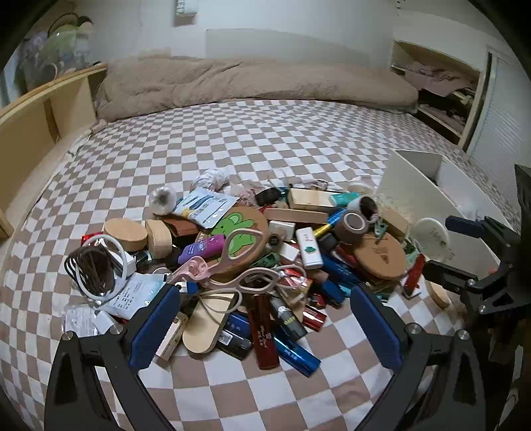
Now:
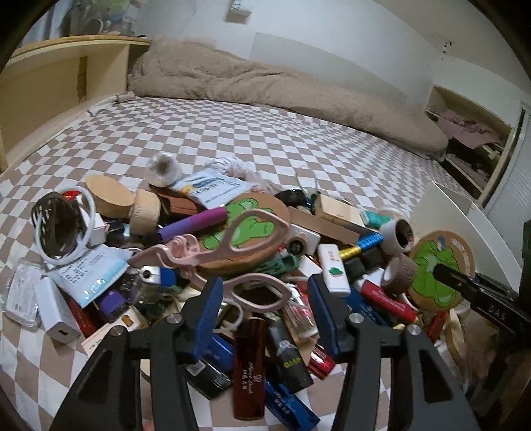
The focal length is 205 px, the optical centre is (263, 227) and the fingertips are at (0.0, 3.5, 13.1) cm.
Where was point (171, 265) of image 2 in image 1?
[193, 281]
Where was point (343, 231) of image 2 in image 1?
[315, 214]
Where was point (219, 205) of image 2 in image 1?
[214, 223]
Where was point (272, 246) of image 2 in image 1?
[258, 248]
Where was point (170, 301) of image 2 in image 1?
[196, 300]
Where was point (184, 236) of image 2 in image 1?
[195, 260]
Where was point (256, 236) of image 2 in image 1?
[245, 244]
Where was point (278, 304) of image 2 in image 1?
[271, 284]
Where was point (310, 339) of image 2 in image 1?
[300, 302]
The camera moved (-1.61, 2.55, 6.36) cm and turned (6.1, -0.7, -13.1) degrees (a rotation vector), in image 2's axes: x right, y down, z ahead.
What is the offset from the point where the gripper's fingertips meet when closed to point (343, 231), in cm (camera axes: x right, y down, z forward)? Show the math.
In image 1: (315, 214)
Lens distortion: too large to triangulate
Estimated depth ≈ 21.2 cm
Right of the camera ≈ 8.8 cm
Down from the camera ≈ 0.4 cm
Offset = (right, down, depth) - fingertips = (8.8, 0.4, 21.2) - (0.0, 3.5, 13.1) = (8.8, -3.1, 8.1) cm
Would closing now pinch that exact spot? no
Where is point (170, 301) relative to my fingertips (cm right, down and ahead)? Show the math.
In image 1: (196, 300)
Lens distortion: too large to triangulate
Estimated depth ≈ 13.1 cm
Right of the camera ≈ -6.8 cm
Down from the camera ≈ 5.4 cm
Offset = (right, down, depth) - fingertips = (-6.8, 5.4, 13.1) - (0.0, 3.5, 13.1) = (-6.8, 1.9, 0.0) cm
Would closing now pinch that exact spot? no
